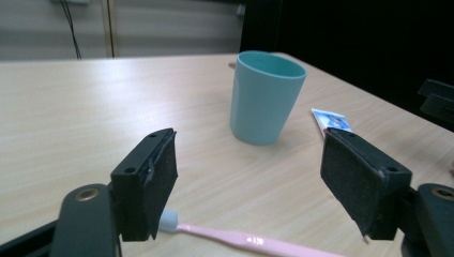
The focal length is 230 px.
Question: Does the teal cup measure wider than 20 cm across?
Answer: No.

Question: length the teal cup please
(in cm) Number only.
Answer: 12

Question: Which is at less depth: the teal cup or the toothbrush?
Answer: toothbrush

